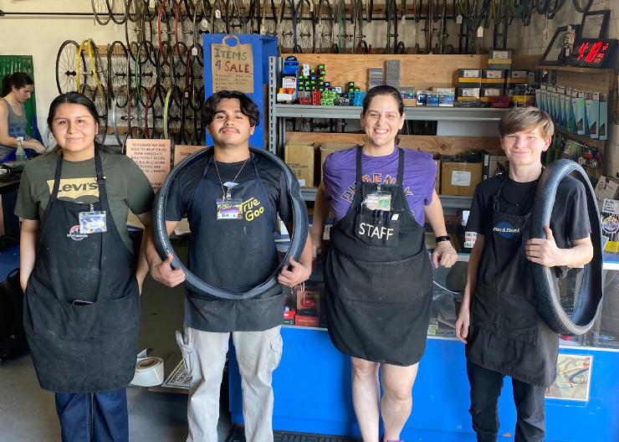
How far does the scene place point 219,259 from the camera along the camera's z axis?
208 cm

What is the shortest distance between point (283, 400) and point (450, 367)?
31.9 inches

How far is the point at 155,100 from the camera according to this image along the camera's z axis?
7.11 metres

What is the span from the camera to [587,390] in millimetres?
2355

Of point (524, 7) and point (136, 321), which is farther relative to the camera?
point (524, 7)

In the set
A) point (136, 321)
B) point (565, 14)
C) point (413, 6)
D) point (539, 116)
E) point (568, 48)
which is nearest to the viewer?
point (539, 116)

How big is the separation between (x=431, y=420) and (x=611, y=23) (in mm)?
2473

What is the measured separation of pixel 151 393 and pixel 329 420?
114cm

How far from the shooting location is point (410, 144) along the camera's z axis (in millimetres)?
4742

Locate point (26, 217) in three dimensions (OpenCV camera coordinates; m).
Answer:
(-1.09, -0.01, 2.08)

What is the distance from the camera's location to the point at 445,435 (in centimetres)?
254

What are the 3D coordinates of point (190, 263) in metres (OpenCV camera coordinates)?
(-0.47, 0.17, 2.14)

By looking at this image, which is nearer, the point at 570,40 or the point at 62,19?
the point at 570,40

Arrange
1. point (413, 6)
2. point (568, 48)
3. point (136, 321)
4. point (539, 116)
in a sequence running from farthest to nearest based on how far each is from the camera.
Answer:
point (413, 6) > point (568, 48) > point (136, 321) > point (539, 116)

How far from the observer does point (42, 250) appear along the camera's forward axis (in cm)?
204

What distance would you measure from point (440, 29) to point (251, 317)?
529 cm

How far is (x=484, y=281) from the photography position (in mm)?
2031

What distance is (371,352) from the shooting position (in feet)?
7.06

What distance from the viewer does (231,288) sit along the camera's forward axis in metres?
2.11

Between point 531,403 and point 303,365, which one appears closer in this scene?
point 531,403

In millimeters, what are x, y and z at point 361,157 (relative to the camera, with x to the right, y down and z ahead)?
(204, -247, 2109)

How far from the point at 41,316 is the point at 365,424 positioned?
140cm

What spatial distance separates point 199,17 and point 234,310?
5688 millimetres
